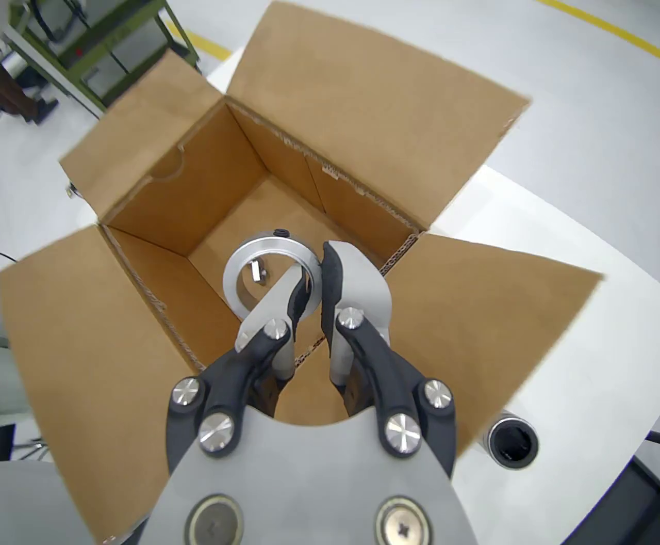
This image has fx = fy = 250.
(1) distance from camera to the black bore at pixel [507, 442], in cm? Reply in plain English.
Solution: The black bore at pixel [507, 442] sits 23.5 centimetres from the camera.
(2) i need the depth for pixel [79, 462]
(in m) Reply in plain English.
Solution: The depth of pixel [79, 462] is 0.177 metres.
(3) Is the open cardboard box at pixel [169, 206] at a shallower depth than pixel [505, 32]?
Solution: Yes.
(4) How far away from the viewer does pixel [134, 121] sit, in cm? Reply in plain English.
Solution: Pixel [134, 121] is at a depth of 31.0 centimetres.
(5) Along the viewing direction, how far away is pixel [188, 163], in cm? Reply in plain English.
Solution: The camera sees pixel [188, 163] at a depth of 33.0 centimetres.
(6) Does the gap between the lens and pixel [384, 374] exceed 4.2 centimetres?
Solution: Yes.
